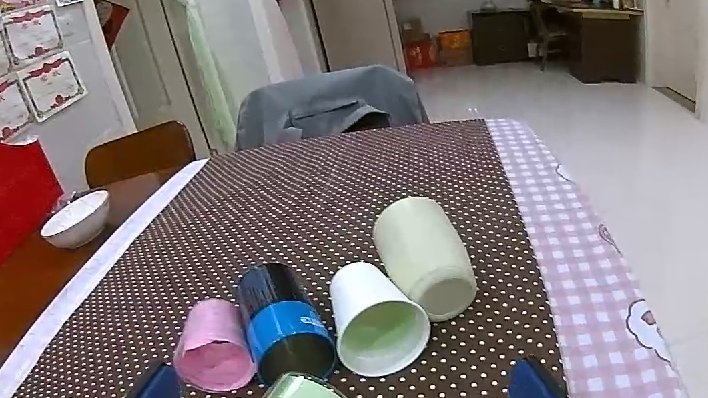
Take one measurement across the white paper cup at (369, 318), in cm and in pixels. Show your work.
Physical size ~ 6.9 cm
Opposite edges: (335, 323), (425, 312)
Size in pixels = sqrt((425 - 335)**2 + (323 - 312)**2) = 91 px
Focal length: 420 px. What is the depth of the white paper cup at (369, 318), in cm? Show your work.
Depth = focal length * physical size / size in pixels = 420 * 6.9 / 91 = 31.8 cm
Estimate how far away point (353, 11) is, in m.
3.37
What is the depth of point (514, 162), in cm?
58.2
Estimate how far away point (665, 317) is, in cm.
106.5
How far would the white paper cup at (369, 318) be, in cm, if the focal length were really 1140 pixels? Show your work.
Depth = focal length * physical size / size in pixels = 1140 * 6.9 / 91 = 86.4 cm
